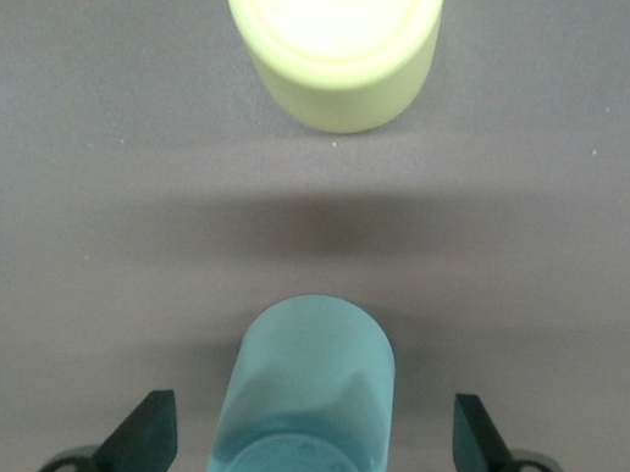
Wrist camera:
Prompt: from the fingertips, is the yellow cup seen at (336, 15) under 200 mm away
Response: yes

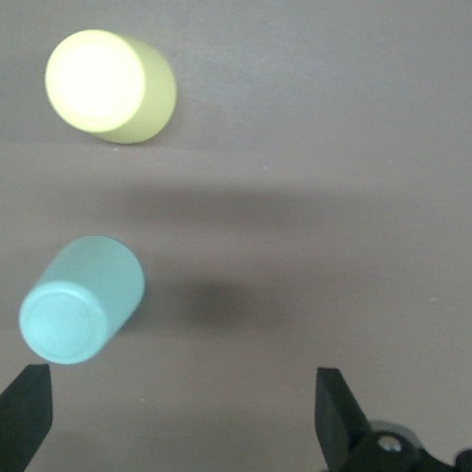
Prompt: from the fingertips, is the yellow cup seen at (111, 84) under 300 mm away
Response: yes

